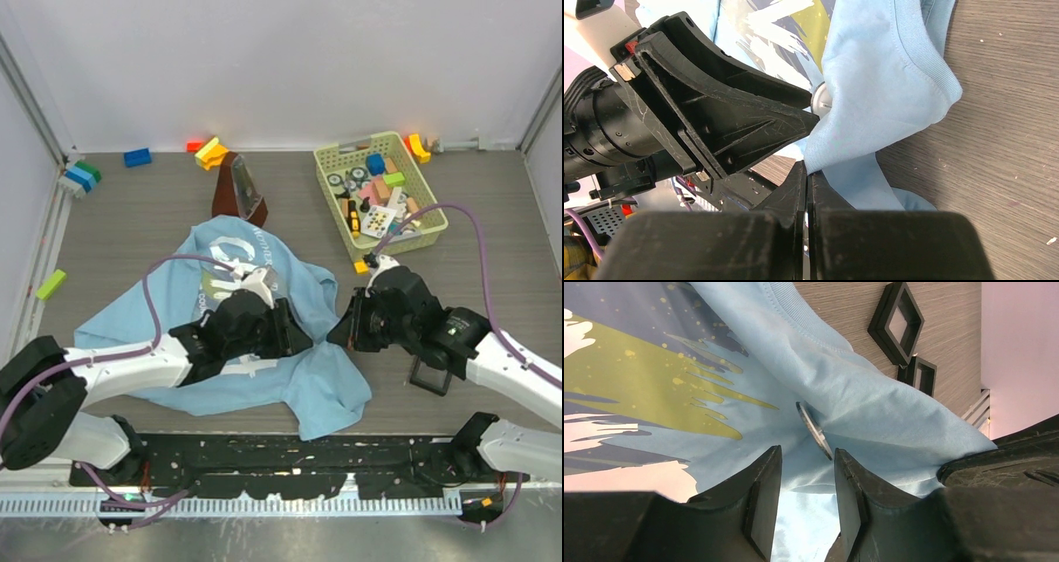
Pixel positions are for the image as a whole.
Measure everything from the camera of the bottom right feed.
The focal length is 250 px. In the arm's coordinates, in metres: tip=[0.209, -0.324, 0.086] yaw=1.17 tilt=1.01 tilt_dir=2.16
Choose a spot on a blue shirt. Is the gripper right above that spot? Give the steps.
Blue shirt: pixel (867, 398)
Spot straight below the gripper: (755, 441)
Gap right in the image ~ 0.016 m
Gap up in the image ~ 0.033 m
Image right, in the arm's axes = (cos(yaw), sin(yaw)) = (cos(1.17), sin(1.17)) = (0.390, 0.921)
Image up, in the arm's axes = (-sin(yaw), cos(yaw)) = (-0.921, 0.390)
Move = gap right * image right + gap up * image up = 0.016 * (0.390, 0.921) + 0.033 * (-0.921, 0.390) = (-0.024, 0.028) m
Goal = tip + move = (0.209, -0.324) + (-0.024, 0.028) = (0.185, -0.296) m
Length of the move = sqrt((-0.024)**2 + 0.028**2) = 0.037 m
Lined up (within 0.02 m)? 0.037 >= 0.02, so no
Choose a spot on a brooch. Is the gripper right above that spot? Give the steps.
Brooch: pixel (815, 431)
Spot straight below the gripper: (755, 441)
Gap right in the image ~ 0.001 m
Gap up in the image ~ 0.015 m
Image right, in the arm's axes = (cos(yaw), sin(yaw)) = (cos(1.17), sin(1.17)) = (0.390, 0.921)
Image up, in the arm's axes = (-sin(yaw), cos(yaw)) = (-0.921, 0.390)
Move = gap right * image right + gap up * image up = 0.001 * (0.390, 0.921) + 0.015 * (-0.921, 0.390) = (-0.013, 0.007) m
Goal = tip + move = (0.209, -0.324) + (-0.013, 0.007) = (0.196, -0.317) m
Length of the move = sqrt((-0.013)**2 + 0.007**2) = 0.015 m
Lined up (within 0.02 m)? 0.015 < 0.02, so yes
